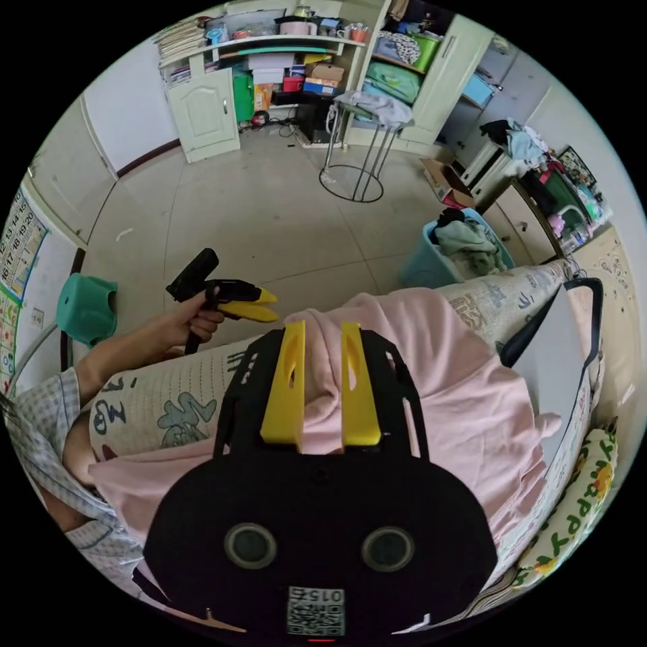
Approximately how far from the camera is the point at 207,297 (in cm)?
24.7

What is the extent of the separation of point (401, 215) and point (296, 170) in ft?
2.42

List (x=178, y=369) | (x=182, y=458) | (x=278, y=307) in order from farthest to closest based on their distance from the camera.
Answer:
(x=278, y=307), (x=178, y=369), (x=182, y=458)

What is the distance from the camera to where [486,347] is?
8.08 inches

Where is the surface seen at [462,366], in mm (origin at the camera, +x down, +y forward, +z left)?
(54, 209, -188)

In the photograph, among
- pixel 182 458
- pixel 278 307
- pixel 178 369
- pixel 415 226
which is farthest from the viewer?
pixel 415 226

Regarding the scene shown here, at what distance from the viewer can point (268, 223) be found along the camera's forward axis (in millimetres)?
850

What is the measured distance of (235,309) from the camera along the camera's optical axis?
272 mm

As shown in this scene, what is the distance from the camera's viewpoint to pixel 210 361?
21.0 cm

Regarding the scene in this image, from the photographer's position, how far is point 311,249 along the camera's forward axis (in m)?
0.85

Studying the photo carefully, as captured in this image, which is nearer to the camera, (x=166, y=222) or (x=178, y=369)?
(x=178, y=369)

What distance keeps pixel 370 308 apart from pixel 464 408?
0.19 m

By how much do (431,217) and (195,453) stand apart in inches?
60.74

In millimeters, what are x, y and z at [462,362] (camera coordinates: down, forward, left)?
(50, 211, -189)

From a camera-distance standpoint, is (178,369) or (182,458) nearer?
(182,458)

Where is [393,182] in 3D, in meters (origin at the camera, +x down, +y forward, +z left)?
(-1.035, 1.081, -0.516)

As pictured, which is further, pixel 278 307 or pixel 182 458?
pixel 278 307

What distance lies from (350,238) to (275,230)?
37.7 centimetres

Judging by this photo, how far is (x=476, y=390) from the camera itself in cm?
19.4

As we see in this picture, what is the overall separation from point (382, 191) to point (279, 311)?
1050mm

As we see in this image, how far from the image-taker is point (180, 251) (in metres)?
0.75

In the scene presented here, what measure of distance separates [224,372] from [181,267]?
2.776 feet

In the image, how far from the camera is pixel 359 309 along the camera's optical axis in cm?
26.3
